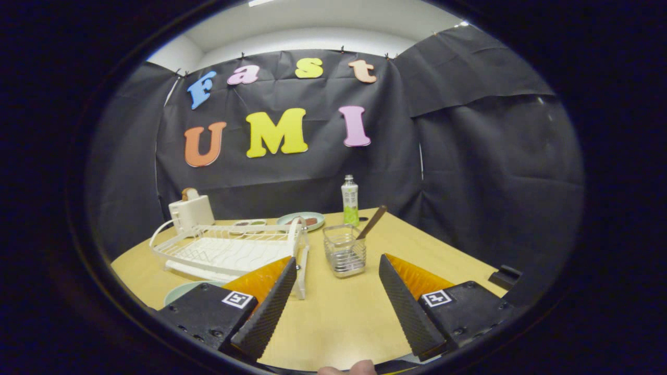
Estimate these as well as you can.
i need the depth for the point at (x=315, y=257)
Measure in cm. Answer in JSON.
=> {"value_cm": 41.3}
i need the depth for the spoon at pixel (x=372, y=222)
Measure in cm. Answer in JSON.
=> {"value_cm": 30.2}
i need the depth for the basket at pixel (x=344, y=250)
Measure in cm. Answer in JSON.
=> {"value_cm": 31.2}
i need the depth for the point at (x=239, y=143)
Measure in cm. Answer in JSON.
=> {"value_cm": 80.1}
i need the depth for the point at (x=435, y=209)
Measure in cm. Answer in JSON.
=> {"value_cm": 92.1}
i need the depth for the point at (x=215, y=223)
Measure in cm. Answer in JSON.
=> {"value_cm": 68.5}
